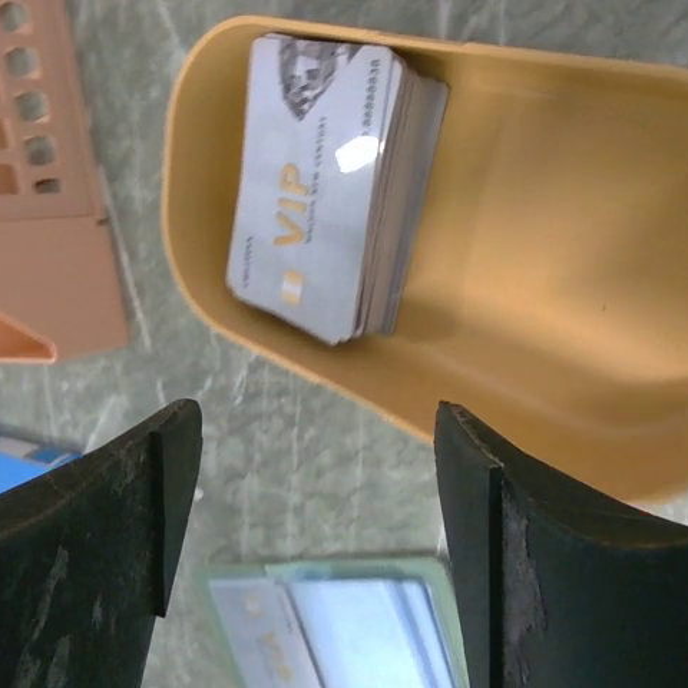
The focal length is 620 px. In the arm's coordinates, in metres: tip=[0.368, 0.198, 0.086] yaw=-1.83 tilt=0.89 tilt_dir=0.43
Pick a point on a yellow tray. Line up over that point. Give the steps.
Yellow tray: at (614, 271)
Going straight down, the gripper lands at: (462, 358)
Gap right in the picture ≈ 0.044 m
Gap up in the picture ≈ 0.031 m
Picture right, in the arm's axes = (cos(yaw), sin(yaw)) = (cos(-1.83), sin(-1.83)) = (-0.256, -0.967)
Picture up, in the arm's axes = (-sin(yaw), cos(yaw)) = (0.967, -0.256)
Move = gap right × picture right + gap up × picture up = 0.044 × (-0.256, -0.967) + 0.031 × (0.967, -0.256) = (0.019, -0.050) m
Target = tip + move = (0.368, 0.198) + (0.019, -0.050) = (0.387, 0.148) m
Length of the move = √(0.019² + (-0.050)²) = 0.053 m
Lined up before the move (within 0.02 m)? 0.053 ≥ 0.02, so no
